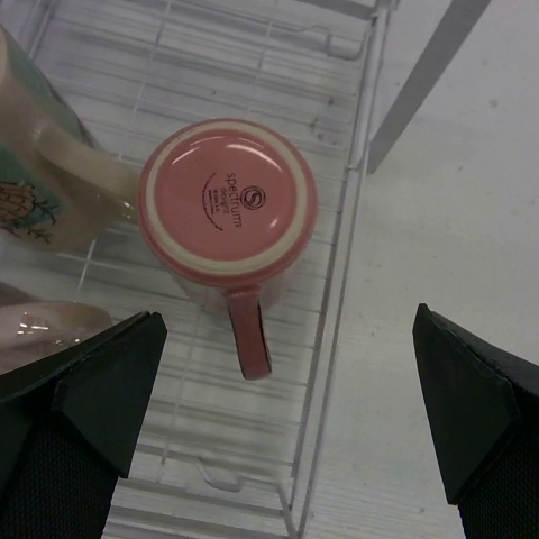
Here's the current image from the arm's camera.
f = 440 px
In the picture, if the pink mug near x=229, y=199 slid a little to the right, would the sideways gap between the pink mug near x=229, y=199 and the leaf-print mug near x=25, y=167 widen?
yes
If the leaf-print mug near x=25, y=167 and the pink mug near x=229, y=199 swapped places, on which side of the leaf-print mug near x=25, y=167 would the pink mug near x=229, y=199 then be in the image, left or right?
left
